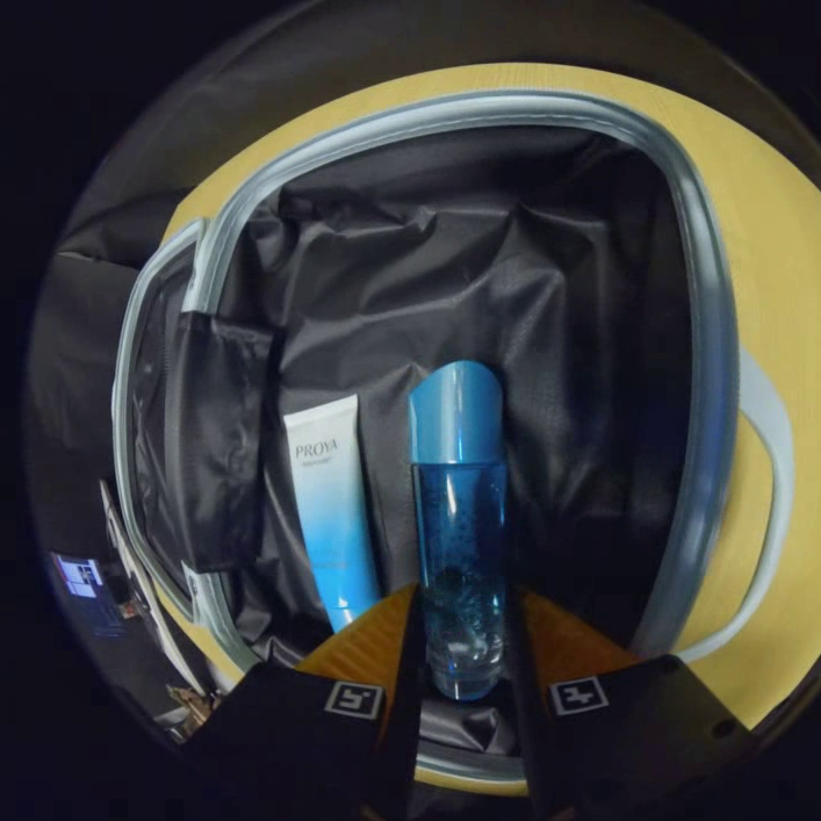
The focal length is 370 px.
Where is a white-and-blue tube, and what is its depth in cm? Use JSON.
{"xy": [329, 499], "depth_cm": 16.5}
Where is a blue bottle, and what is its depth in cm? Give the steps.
Position in the image: (459, 511)
Edge pixels: (418, 535), (506, 530)
Size in the image = √((506 − 418)² + (535 − 530)²) = 88 px
Real size ≈ 3.3 cm
Distance from the camera = focal length × real size ÷ size in the image = 370 × 3.3 ÷ 88 = 13.9 cm
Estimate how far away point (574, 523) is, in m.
0.14
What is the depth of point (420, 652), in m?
0.10
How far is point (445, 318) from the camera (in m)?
0.16
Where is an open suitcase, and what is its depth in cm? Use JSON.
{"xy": [707, 383], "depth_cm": 8.8}
